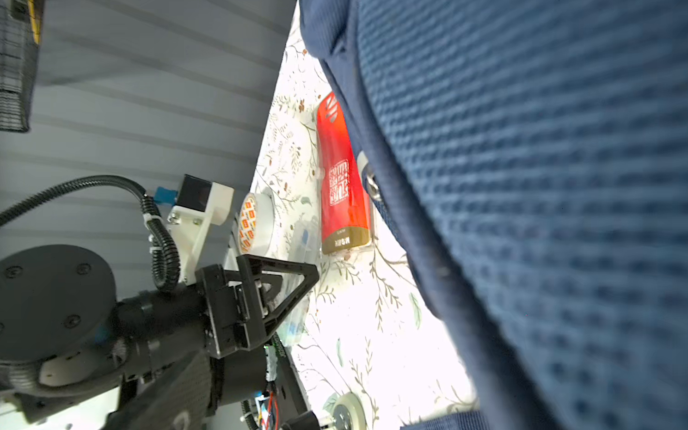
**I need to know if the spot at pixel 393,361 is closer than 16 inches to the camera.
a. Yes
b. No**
a

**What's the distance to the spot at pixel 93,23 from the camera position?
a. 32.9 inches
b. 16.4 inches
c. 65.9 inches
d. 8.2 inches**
b

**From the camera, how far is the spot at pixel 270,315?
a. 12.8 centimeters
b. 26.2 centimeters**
b

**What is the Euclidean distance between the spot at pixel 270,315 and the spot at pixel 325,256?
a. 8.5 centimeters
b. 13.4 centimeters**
a

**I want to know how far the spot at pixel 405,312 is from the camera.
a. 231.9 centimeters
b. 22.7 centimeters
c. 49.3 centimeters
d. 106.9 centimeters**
b

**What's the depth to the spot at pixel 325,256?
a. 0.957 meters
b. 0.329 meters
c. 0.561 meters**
b

